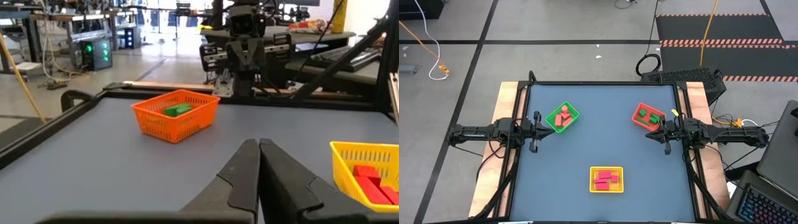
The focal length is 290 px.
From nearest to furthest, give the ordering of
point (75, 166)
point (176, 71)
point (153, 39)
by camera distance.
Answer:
point (75, 166)
point (176, 71)
point (153, 39)

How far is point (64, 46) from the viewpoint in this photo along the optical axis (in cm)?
471.4

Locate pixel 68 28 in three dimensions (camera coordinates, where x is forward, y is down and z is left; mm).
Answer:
(4344, -1201, 1876)

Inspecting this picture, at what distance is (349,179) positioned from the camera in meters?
0.336

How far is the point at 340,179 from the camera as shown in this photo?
379 millimetres

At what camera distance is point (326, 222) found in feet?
0.149

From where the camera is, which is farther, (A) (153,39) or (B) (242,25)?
(A) (153,39)

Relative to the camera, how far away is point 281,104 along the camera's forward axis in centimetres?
73.5

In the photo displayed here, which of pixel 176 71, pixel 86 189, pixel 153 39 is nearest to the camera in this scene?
pixel 86 189

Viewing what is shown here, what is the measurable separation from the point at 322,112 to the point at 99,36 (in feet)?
14.551

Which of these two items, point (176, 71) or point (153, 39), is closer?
point (176, 71)

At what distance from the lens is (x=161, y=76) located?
12.409ft

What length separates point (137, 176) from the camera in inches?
17.47

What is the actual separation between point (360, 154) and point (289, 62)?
1.995 ft

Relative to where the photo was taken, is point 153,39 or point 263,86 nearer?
point 263,86

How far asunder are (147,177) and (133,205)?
0.064m

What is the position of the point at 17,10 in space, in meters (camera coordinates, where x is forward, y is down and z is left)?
(3.958, -1.324, 2.345)

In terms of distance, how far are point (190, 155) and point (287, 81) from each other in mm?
600

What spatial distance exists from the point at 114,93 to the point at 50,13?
4.121 m

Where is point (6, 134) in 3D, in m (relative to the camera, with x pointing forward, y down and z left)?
(2.623, 0.194, 1.630)

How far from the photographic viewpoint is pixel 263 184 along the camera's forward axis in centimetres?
8.5

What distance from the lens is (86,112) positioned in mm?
689

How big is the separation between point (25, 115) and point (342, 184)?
3.283 metres
